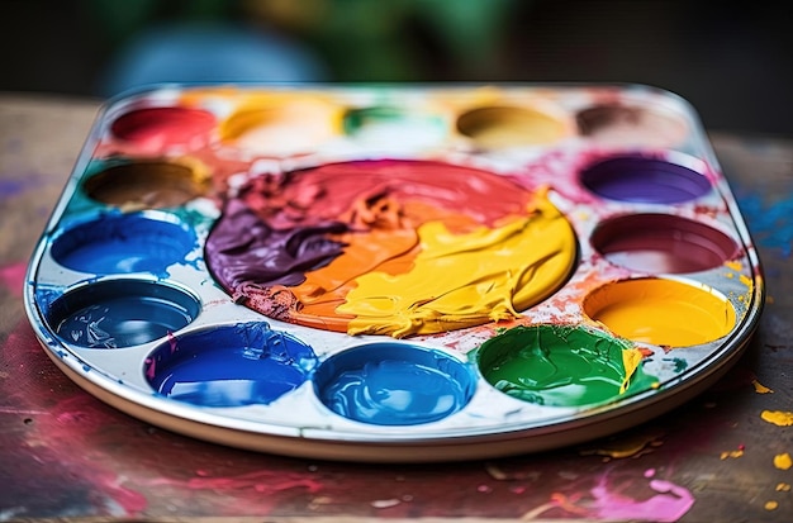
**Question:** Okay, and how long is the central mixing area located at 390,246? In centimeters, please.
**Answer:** I'd say 10.8cm.

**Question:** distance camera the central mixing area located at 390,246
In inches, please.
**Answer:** Looks like 19.7in.

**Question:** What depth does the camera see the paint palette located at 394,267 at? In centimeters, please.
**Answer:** 49.0cm from the camera.

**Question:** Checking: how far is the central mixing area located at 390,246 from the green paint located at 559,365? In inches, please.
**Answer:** Estimated: 2.7in.

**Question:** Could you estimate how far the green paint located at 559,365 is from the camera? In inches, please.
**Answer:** 18.1in or so.

